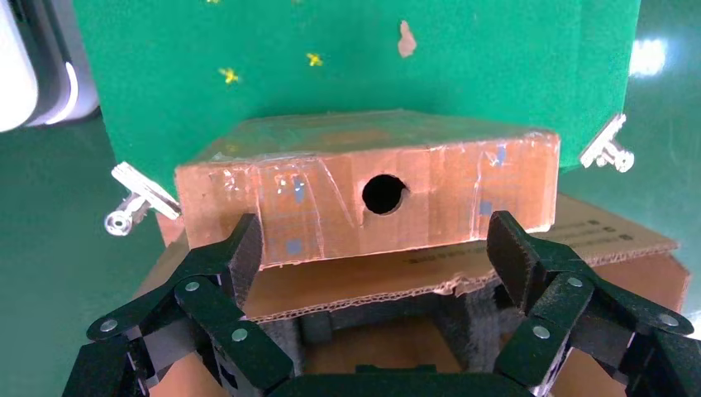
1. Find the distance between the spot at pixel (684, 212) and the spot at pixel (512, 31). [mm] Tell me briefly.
Best guess: 362 millimeters.
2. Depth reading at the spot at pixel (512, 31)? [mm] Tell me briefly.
Close to 386 millimeters.
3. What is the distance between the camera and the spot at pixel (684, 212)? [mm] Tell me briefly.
The camera is 491 millimeters from the spot at pixel (684, 212).
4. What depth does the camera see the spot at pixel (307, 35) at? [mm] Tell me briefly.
365 millimeters from the camera.
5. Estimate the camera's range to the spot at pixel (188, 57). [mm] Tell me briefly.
The camera is 359 millimeters from the spot at pixel (188, 57).
